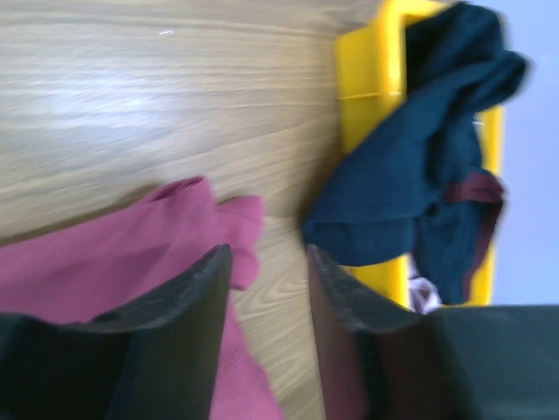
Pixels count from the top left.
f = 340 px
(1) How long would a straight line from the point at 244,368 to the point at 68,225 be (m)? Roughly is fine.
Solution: Around 0.12m.
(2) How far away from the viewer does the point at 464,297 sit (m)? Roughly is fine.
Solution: Around 0.42m.
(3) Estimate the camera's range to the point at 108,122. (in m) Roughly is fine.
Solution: Around 0.18m.
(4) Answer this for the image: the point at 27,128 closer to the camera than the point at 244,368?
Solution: Yes.
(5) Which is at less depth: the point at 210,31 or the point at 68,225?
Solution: The point at 68,225.
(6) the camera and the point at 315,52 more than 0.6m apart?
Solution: No.
